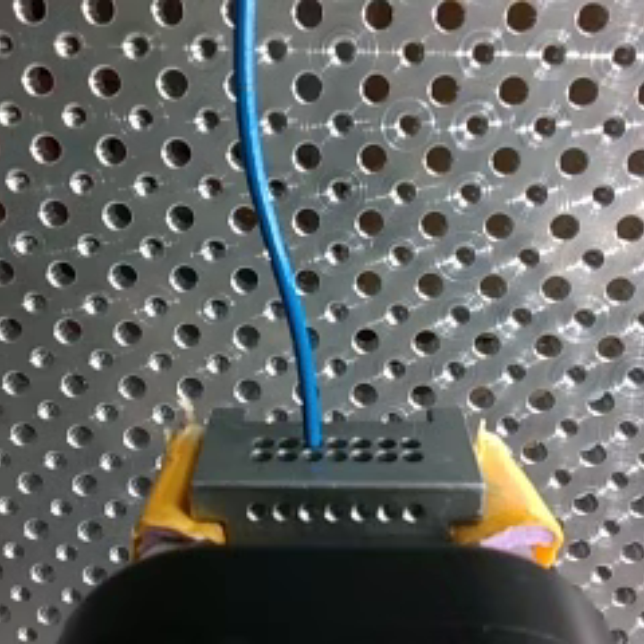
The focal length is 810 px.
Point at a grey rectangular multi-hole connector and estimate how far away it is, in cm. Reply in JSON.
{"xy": [387, 487], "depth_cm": 10.3}
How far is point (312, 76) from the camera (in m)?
0.24
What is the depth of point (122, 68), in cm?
23.9
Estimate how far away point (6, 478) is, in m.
0.30
